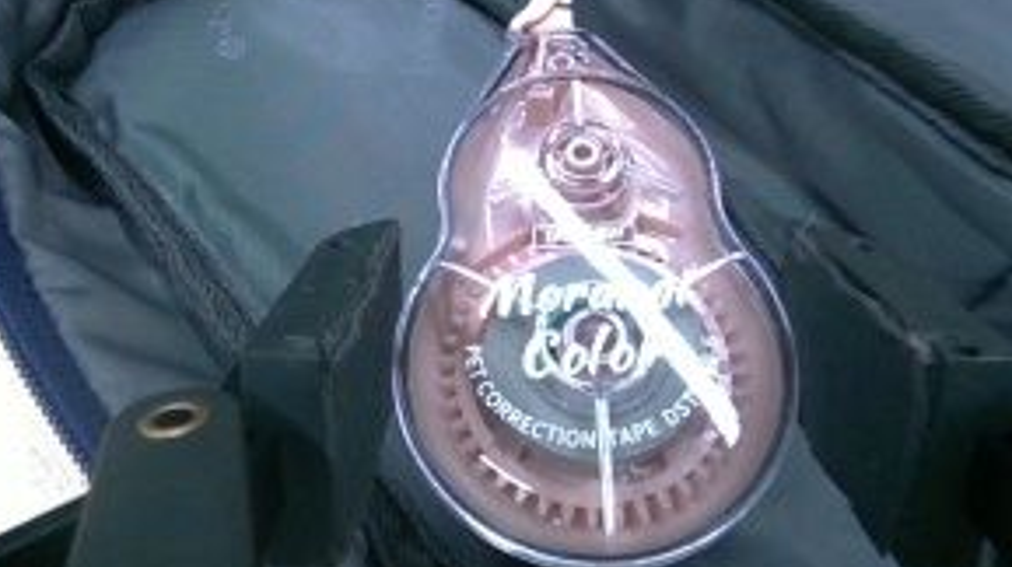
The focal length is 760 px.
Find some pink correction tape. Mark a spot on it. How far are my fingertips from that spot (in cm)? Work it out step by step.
Where the fingertips would meet: pixel (584, 271), depth ~ 11.2 cm
Pink correction tape: pixel (593, 376), depth ~ 8.0 cm
Ahead = object depth - fingertip depth = 8.0 - 11.2 = -3.2 cm
Right of the fingertips ~ -0.2 cm
Down from the fingertips ~ 0.9 cm
Straight-line distance = sqrt(ahead**2 + right**2 + down**2) = sqrt((-3.2)**2 + (-0.2)**2 + 0.9**2) = 3.3 cm
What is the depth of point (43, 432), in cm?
14.5
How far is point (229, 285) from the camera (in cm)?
14.2
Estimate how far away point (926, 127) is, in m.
0.130
